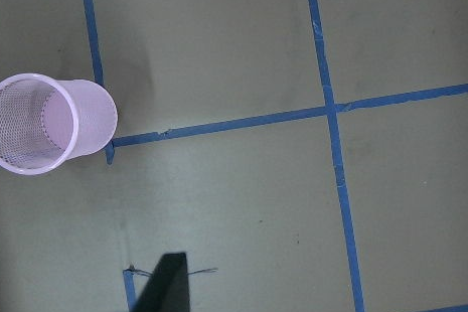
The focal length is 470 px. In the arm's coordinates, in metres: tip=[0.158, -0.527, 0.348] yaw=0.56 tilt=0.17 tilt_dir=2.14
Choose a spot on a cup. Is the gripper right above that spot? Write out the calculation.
Cup: pixel (44, 124)
Spot straight below the gripper: (306, 163)
Error right in the picture ≈ -0.285 m
Error up in the picture ≈ 0.049 m
Picture right, in the arm's axes = (cos(yaw), sin(yaw)) = (cos(0.56), sin(0.56)) = (0.847, 0.531)
Picture up, in the arm's axes = (-sin(yaw), cos(yaw)) = (-0.531, 0.847)
Move = error right × picture right + error up × picture up = -0.285 × (0.847, 0.531) + 0.049 × (-0.531, 0.847) = (-0.267, -0.110) m
New position = tip + move = (0.158, -0.527) + (-0.267, -0.110) = (-0.109, -0.637) m
Distance to move = √((-0.267)² + (-0.110)²) = 0.289 m
Lined up (within 0.02 m)? 0.289 ≥ 0.02, so no
